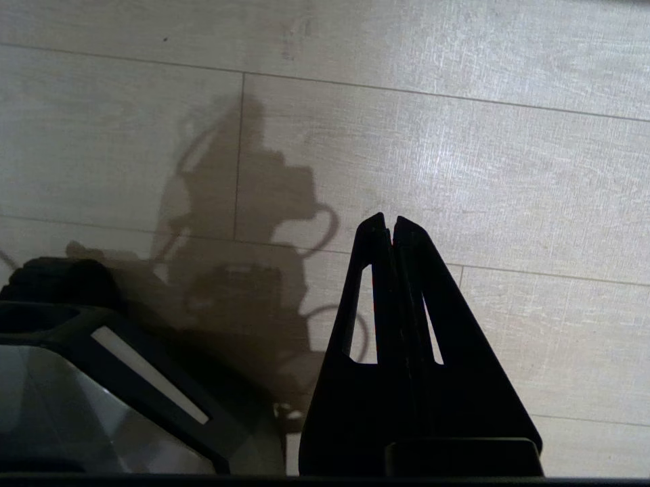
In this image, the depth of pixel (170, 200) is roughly 551 mm.
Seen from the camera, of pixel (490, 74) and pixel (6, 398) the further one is pixel (490, 74).
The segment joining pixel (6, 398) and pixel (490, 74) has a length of 542 mm.
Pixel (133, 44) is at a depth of 515 mm.
